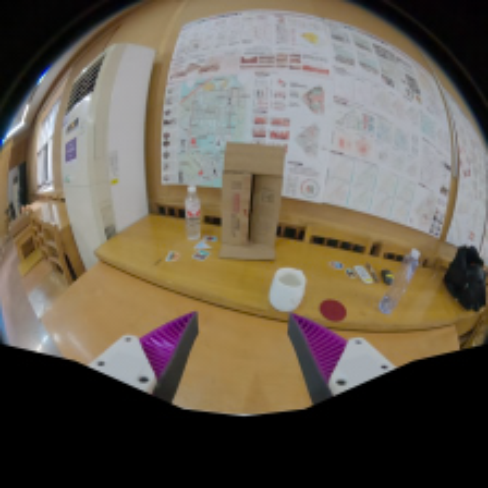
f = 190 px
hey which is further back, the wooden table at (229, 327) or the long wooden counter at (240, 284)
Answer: long wooden counter
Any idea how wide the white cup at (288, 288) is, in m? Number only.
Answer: 0.090
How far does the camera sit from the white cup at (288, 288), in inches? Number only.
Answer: 17.5
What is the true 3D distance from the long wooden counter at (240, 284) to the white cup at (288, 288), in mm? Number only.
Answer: 187
